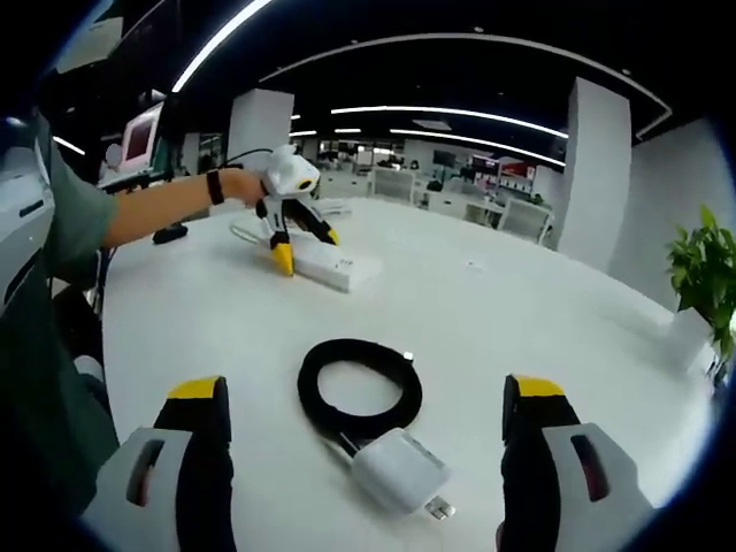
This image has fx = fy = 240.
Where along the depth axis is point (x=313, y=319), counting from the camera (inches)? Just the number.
10.7
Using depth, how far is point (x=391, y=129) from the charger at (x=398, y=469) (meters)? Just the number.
5.649
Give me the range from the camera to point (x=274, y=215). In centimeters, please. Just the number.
35.3
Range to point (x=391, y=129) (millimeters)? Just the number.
4629
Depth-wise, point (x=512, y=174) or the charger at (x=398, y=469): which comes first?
charger at (x=398, y=469)
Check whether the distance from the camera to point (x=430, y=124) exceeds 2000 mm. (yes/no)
yes
